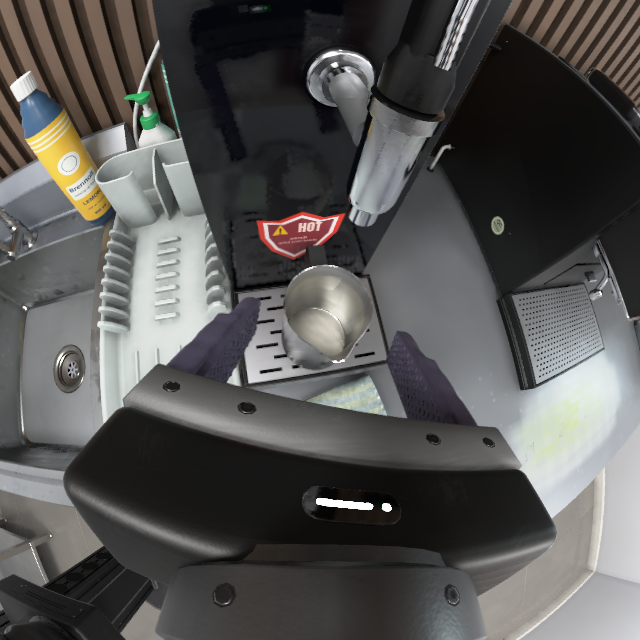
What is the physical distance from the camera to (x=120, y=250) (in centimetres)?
32.6

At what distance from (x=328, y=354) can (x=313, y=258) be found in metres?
0.116

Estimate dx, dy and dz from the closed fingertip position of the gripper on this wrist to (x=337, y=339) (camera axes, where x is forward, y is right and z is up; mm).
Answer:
(128, 15, -14)

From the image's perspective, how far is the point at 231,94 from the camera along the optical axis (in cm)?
10.2

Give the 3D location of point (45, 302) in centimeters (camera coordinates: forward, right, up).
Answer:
(50.3, -73.2, 4.7)

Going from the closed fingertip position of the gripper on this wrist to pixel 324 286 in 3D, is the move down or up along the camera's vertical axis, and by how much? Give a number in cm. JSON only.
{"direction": "up", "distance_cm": 3.8}

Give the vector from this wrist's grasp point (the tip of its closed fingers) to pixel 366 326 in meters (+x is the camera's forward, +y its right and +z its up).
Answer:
(0.029, 0.031, 0.003)

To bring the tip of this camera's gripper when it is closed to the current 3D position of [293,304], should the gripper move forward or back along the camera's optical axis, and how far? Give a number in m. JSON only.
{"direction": "forward", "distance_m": 0.091}

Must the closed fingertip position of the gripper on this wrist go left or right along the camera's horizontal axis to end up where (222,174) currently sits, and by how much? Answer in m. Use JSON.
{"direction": "left", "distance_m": 0.064}

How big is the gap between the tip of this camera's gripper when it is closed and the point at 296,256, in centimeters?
11.4

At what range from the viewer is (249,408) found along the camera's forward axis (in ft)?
0.215

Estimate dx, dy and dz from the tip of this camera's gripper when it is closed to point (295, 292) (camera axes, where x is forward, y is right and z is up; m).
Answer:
(0.059, -0.025, 0.031)

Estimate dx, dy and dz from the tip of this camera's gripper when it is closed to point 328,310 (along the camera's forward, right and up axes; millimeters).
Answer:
(134, 6, 18)

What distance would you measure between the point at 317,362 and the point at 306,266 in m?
0.095

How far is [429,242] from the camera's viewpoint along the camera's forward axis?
0.443 metres

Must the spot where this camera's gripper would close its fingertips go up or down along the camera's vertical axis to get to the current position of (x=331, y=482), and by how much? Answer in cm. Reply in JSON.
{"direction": "down", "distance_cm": 2.5}

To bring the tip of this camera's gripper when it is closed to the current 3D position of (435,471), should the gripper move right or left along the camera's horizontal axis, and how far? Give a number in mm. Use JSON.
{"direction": "right", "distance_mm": 24}

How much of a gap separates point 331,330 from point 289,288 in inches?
4.39

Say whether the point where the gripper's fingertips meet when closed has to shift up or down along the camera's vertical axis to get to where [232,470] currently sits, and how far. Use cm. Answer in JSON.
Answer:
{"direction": "down", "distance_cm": 2.1}

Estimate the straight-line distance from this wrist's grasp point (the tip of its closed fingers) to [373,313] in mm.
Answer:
157
